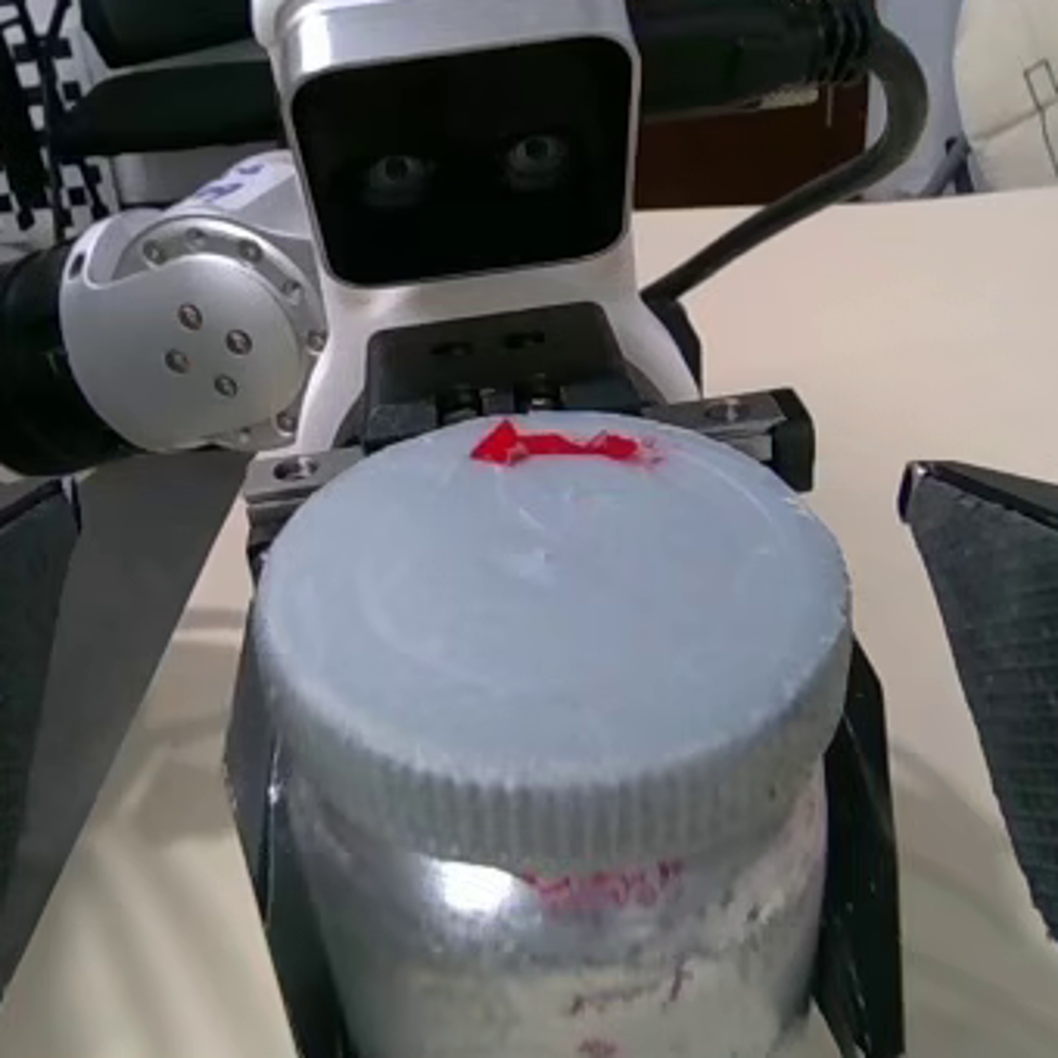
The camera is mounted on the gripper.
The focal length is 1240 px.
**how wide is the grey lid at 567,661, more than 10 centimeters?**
No.

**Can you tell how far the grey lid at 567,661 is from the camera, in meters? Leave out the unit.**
0.09

